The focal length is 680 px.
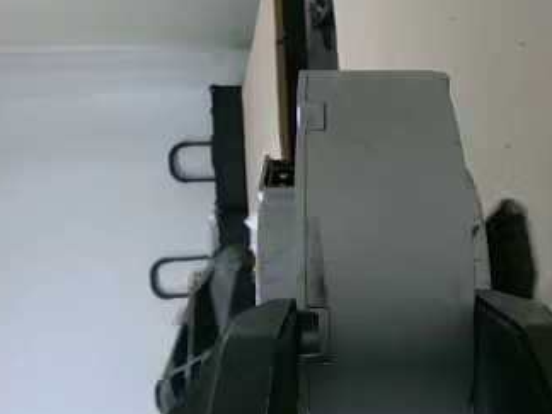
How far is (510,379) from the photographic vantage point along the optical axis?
0.076 meters

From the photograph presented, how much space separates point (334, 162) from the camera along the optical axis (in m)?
0.103

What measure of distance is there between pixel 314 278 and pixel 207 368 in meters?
0.024

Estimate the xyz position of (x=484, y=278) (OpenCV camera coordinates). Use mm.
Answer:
(32, 11, 99)

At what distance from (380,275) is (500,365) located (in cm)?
2.0

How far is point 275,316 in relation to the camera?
0.087m

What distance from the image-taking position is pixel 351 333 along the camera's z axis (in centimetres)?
9.1

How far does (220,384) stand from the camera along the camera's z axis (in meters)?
0.071

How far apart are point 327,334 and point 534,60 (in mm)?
220

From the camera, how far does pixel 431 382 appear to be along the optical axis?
0.300ft

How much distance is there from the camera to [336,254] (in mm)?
94

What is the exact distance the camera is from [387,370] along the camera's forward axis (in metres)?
0.091

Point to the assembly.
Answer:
[382,297]

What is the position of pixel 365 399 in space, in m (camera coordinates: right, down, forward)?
(0.013, 0.028, 0.093)

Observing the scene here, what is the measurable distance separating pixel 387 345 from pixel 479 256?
2.0 cm
